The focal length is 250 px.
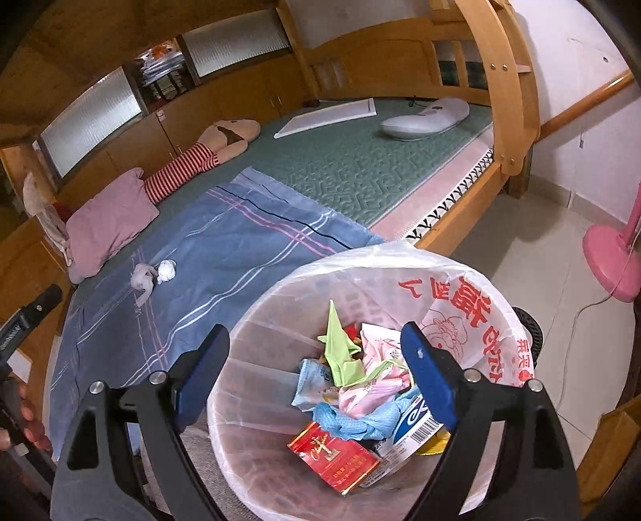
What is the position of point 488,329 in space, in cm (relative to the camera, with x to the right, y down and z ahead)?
(15.0, 6.1, 17.3)

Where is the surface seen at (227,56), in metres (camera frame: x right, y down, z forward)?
(-0.606, -1.363, 1.147)

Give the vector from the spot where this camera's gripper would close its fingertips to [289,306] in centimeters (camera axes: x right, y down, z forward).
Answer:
(-3.4, 1.7, 14.5)

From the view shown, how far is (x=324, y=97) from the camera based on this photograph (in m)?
1.529

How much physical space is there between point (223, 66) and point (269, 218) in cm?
146.1

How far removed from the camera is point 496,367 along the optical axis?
0.493 ft

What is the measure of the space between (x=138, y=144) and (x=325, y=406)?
1646 millimetres

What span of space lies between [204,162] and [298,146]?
54.0 cm

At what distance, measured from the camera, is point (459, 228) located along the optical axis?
452 millimetres

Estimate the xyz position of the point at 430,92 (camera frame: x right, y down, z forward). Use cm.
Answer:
(53.6, -79.9, 88.9)

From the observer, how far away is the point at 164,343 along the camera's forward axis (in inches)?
13.78

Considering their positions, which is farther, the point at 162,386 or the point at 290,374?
the point at 290,374

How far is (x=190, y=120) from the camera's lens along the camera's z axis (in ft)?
3.993

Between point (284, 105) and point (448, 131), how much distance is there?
1320mm

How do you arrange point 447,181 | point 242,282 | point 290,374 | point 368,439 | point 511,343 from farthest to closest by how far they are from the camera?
point 447,181, point 242,282, point 290,374, point 368,439, point 511,343

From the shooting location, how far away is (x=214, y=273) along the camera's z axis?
17.50 inches

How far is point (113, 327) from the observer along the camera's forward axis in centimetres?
43.6

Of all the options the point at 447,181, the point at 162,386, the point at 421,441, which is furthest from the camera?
the point at 447,181

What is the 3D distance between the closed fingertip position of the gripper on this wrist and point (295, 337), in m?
0.170

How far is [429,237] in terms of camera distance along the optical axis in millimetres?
398

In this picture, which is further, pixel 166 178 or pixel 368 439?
pixel 166 178

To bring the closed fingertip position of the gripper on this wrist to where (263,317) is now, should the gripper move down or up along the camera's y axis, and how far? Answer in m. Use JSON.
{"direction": "down", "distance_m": 0.027}

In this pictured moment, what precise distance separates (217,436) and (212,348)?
14.5cm

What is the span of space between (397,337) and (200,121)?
161.1cm

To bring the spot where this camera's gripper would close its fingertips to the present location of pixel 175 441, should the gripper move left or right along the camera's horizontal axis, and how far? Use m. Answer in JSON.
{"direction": "left", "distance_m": 0.037}

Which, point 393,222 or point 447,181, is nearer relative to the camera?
point 393,222

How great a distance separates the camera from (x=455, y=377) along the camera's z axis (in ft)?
0.221
